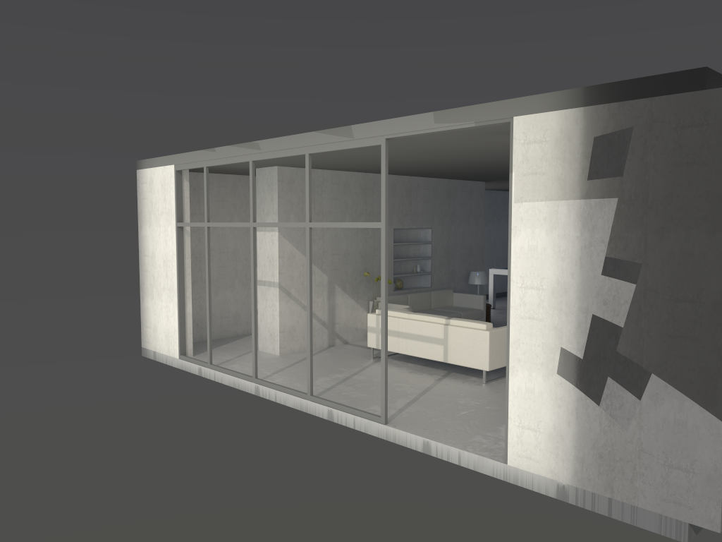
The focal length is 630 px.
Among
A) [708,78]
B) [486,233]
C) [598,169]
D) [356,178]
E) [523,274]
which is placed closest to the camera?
[708,78]

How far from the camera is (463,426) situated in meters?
5.42

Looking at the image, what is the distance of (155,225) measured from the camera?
8411 mm

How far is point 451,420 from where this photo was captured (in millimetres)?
5602

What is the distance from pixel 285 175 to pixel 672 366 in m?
5.66

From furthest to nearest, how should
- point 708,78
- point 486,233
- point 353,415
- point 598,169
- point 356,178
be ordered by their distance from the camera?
1. point 486,233
2. point 356,178
3. point 353,415
4. point 598,169
5. point 708,78

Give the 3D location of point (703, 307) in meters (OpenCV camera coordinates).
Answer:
(1.95, 0.21, 3.56)

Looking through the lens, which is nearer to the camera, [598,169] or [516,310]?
[598,169]

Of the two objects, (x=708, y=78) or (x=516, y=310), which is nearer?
(x=708, y=78)

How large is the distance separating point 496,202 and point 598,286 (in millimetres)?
10728

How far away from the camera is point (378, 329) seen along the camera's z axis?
7.98 metres

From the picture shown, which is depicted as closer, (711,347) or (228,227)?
(711,347)

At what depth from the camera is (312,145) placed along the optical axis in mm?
5961

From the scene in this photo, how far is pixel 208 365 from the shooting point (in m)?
7.61

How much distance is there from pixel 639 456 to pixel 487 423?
69.0 inches

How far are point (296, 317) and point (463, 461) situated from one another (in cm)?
409

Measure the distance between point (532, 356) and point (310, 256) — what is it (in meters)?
2.54

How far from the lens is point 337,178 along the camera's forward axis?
888cm

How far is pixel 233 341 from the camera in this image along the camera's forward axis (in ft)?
30.5

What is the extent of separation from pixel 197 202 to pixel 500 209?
784 cm

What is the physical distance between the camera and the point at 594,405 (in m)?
4.06

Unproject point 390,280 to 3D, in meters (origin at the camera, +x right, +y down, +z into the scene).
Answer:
(0.44, 0.14, 9.11)

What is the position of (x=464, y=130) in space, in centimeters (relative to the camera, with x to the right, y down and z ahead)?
(83, -112, 500)
